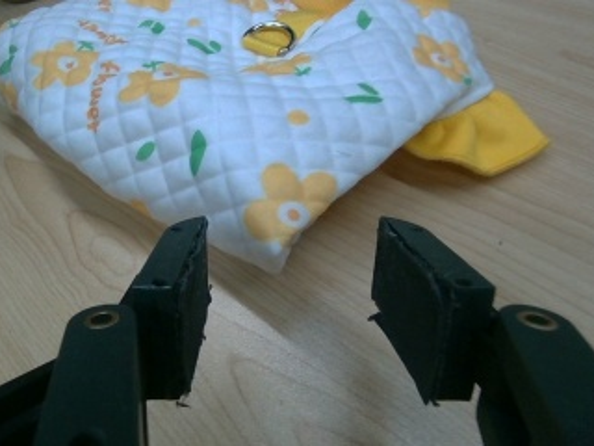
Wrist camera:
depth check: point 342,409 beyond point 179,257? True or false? true
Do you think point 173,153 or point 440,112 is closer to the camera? Looking at point 173,153 and point 440,112, what sits nearer the lens is point 173,153.
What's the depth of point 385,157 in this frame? Relative to the camera, point 385,157 sits at a depth of 5.6 in.
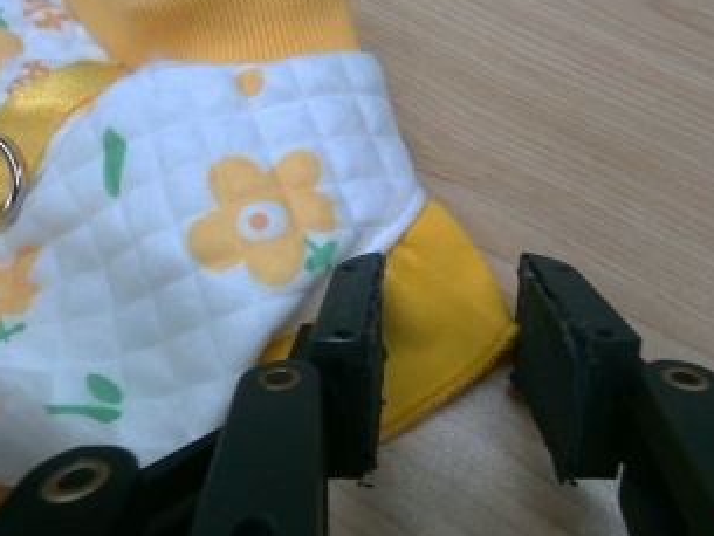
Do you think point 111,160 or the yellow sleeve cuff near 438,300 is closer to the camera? Looking at point 111,160 and the yellow sleeve cuff near 438,300, what sits nearer the lens is the yellow sleeve cuff near 438,300.
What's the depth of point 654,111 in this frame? Relative to the camera, point 654,111 sits at a depth of 5.1 in.
